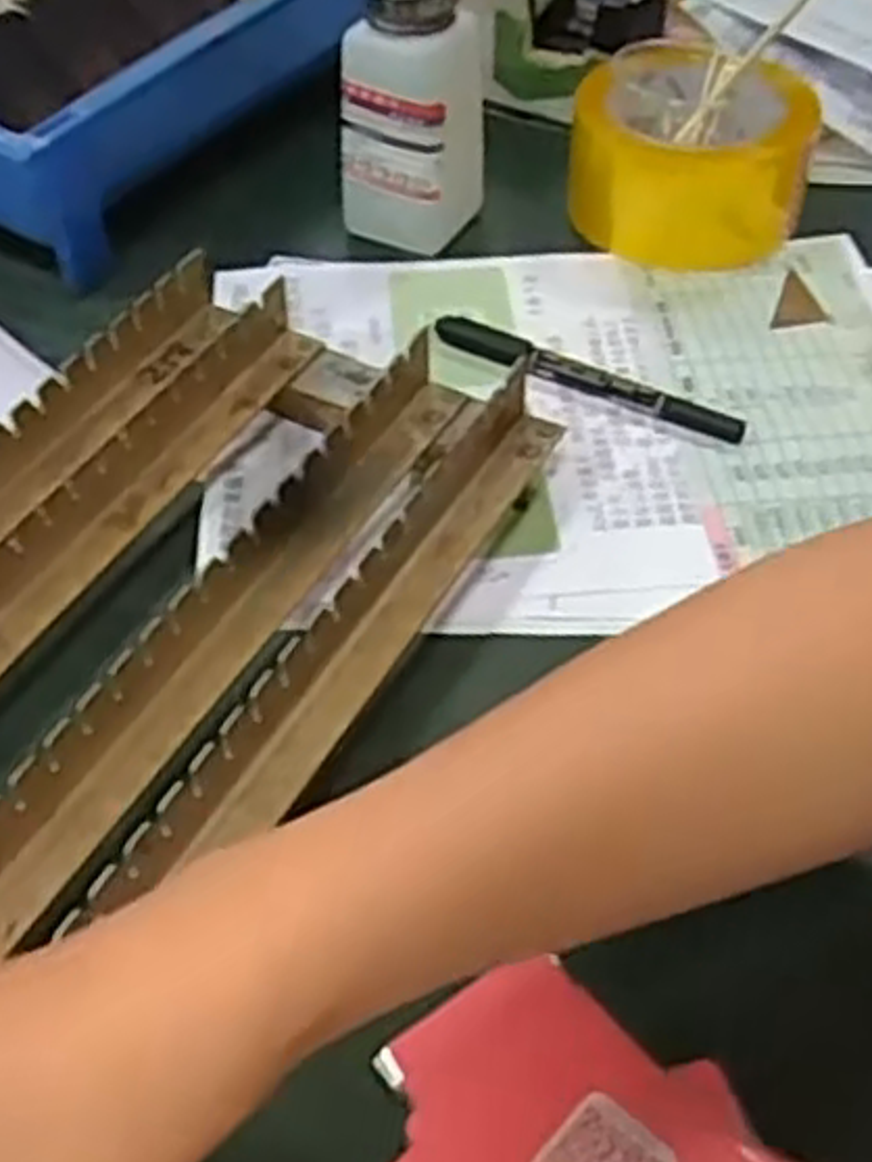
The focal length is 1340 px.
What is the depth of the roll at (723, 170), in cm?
62.5
